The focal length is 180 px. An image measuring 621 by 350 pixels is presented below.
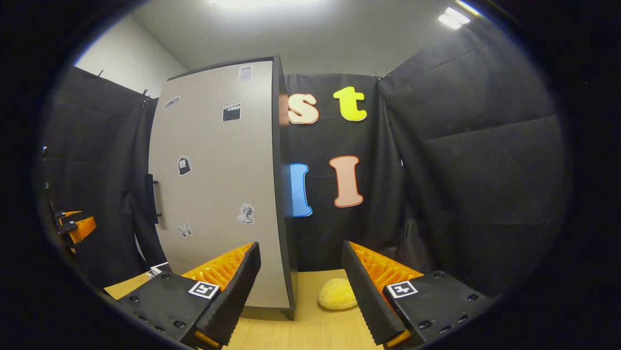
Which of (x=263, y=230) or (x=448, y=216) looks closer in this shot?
(x=263, y=230)

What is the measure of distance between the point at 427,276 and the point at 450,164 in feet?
2.255

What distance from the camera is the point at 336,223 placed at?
884 millimetres

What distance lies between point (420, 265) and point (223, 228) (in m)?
0.913

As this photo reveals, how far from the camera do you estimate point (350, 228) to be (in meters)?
0.886

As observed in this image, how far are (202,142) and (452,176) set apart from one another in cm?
84.0

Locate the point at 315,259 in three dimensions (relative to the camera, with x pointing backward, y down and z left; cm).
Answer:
(-86.0, 51.9, -3.0)

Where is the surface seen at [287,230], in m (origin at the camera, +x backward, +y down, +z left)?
(-0.387, 0.146, 0.053)

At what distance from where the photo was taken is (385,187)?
2.942 ft

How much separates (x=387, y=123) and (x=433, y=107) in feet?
1.139

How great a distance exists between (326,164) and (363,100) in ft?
1.708

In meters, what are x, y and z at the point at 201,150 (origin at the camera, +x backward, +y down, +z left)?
(-0.349, -0.065, 0.253)

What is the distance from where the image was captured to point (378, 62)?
62.52 inches

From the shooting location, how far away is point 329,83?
0.973 m

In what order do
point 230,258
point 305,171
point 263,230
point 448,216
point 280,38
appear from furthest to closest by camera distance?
point 280,38, point 305,171, point 448,216, point 263,230, point 230,258

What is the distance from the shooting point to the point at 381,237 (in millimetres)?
867

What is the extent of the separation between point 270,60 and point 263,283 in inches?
25.52

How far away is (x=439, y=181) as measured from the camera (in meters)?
0.605

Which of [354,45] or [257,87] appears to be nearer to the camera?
[257,87]

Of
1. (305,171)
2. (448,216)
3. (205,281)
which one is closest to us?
(205,281)

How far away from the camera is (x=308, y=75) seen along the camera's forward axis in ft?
3.223

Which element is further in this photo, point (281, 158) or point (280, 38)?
point (280, 38)

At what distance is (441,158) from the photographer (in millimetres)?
585
